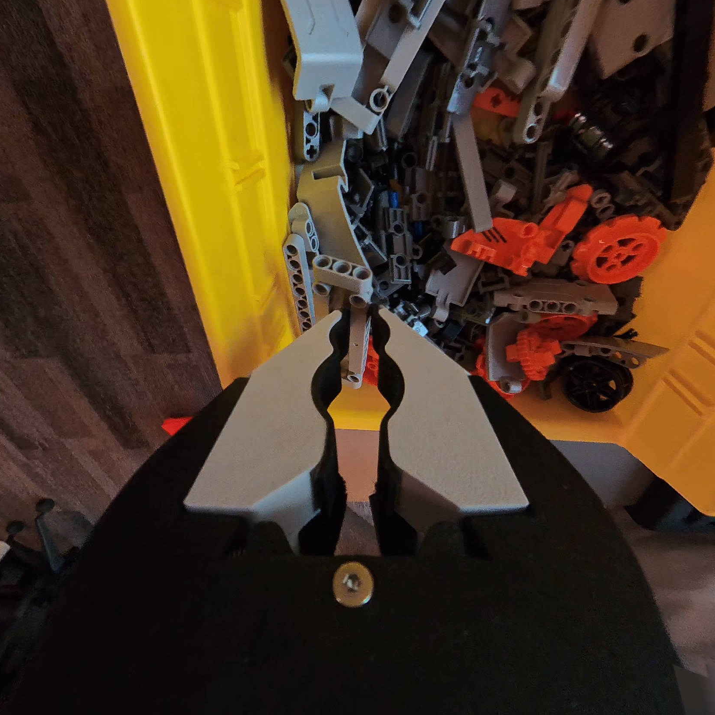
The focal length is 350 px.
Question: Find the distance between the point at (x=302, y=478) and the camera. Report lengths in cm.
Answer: 7.1 cm

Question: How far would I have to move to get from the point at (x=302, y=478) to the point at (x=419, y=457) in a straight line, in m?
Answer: 0.024 m

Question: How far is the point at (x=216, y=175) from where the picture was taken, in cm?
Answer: 10.1 cm

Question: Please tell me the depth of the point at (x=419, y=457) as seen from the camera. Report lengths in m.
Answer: 0.074 m

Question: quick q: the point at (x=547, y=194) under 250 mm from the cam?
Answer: Yes

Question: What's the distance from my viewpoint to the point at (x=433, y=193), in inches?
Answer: 6.5 in

